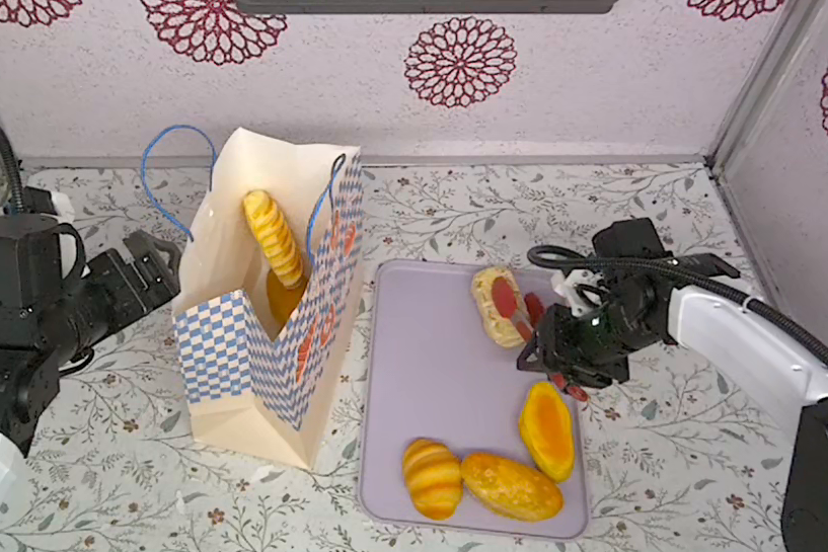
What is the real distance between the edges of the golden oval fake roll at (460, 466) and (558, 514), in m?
0.116
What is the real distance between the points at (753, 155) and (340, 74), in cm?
68.7
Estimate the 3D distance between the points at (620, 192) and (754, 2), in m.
0.326
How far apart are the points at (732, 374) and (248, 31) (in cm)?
78.3
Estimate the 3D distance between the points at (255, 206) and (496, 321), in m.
0.349
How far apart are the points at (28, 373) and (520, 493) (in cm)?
56.9
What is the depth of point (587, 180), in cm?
122.2
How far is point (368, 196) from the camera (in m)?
1.198
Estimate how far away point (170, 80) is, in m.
1.161
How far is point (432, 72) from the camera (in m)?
1.165
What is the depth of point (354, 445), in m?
0.932
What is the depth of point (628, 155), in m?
1.279
